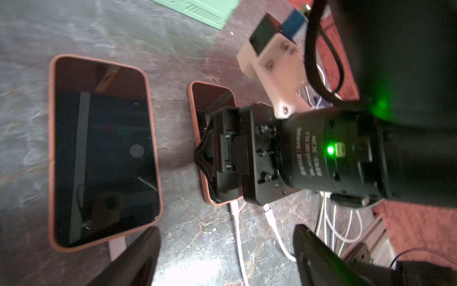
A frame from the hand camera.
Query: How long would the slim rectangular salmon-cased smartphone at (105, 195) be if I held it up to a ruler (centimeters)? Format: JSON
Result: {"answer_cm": 15.1}
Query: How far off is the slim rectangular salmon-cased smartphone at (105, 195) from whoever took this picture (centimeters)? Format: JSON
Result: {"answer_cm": 13.0}
